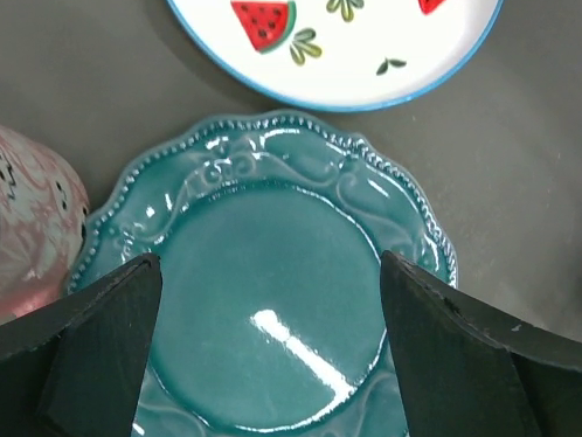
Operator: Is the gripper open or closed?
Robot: The gripper is open.
Operator: What's the range from the camera to the scalloped plate at (271, 311)? A rough figure will do.
Robot: 25 centimetres
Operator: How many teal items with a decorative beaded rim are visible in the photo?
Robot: There is one teal item with a beaded rim.
Operator: distance from the scalloped plate at (271, 311) to the surface at (479, 328)? A rough figure will do.
Robot: 17 centimetres
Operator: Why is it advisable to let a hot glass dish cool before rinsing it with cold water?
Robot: A sudden change in temperature may cause the glass to crack or shatter.
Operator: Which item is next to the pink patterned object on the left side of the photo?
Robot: The teal plate
